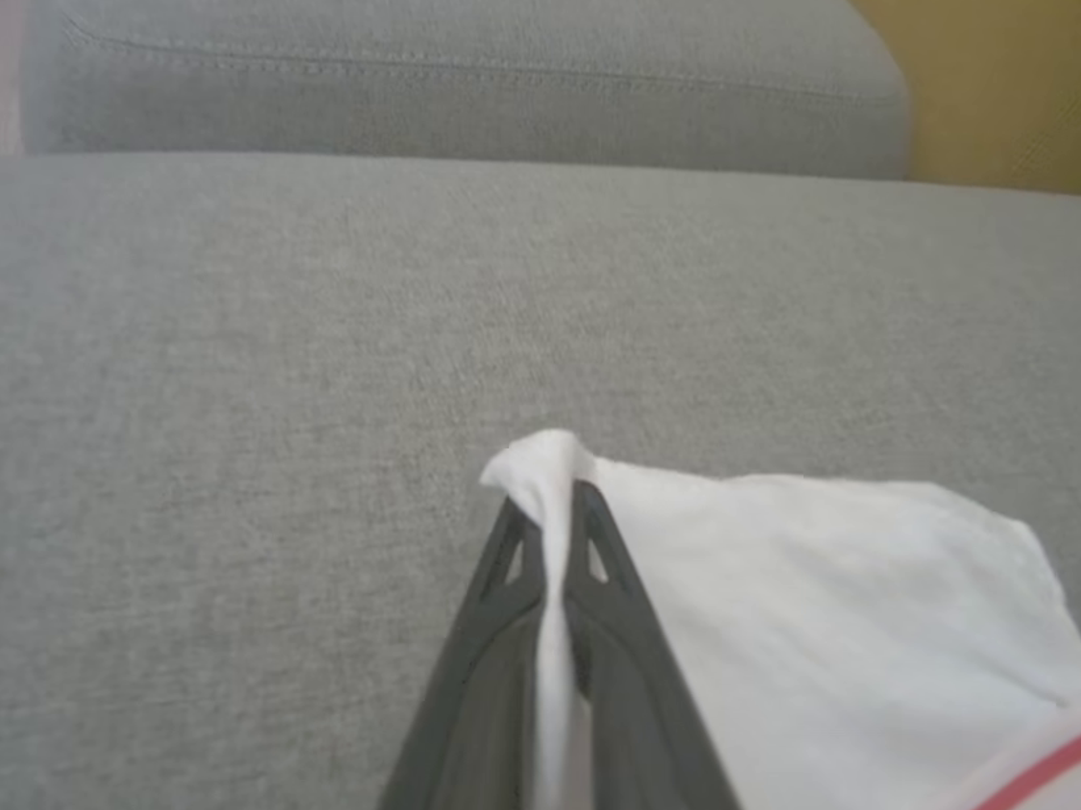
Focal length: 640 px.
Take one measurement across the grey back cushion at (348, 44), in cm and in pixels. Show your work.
Real span ~ 52.4 cm
Opposite edges: (29, 35), (893, 62)
Span in the image = sqrt((893 - 29)**2 + (62 - 35)**2) = 864 px
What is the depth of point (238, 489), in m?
0.121
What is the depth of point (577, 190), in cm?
21.0
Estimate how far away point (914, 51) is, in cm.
49.3
